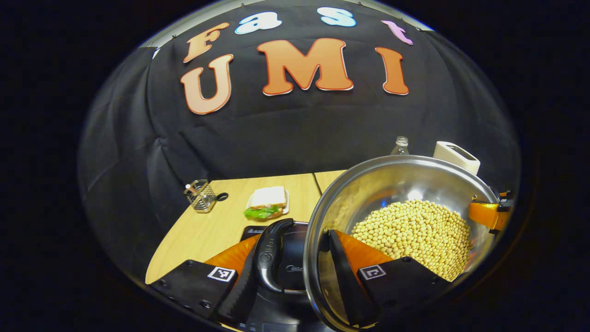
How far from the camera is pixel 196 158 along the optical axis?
665 millimetres

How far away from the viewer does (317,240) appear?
0.102 metres

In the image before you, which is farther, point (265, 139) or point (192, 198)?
point (265, 139)

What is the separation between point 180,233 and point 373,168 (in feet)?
1.854

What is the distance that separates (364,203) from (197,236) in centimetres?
45.8

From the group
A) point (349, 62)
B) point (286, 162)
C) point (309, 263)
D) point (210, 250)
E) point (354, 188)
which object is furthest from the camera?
point (286, 162)

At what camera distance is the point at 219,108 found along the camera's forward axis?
51.4 centimetres

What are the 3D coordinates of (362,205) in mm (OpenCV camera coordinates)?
(92, 59, 178)

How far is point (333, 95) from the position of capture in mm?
463

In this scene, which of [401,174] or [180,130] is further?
[180,130]

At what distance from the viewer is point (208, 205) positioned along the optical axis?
1.471 ft

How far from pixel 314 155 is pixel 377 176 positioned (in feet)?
1.469

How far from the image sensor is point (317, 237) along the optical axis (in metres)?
0.104

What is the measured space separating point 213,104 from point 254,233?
0.575 metres

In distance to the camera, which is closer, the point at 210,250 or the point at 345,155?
the point at 210,250

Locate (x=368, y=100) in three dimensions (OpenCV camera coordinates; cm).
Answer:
(28.4, -28.7, 45.5)

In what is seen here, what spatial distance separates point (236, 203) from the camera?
0.483 metres

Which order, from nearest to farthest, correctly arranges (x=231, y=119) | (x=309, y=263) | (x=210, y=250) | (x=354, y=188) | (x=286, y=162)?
(x=309, y=263) → (x=354, y=188) → (x=210, y=250) → (x=231, y=119) → (x=286, y=162)

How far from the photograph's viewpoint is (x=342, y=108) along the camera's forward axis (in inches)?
19.11

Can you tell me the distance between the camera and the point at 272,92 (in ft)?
1.563

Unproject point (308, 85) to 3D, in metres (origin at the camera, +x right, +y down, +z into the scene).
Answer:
(0.050, -0.336, 0.453)

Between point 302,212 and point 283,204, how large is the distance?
0.063 meters

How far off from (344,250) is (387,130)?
0.610 metres
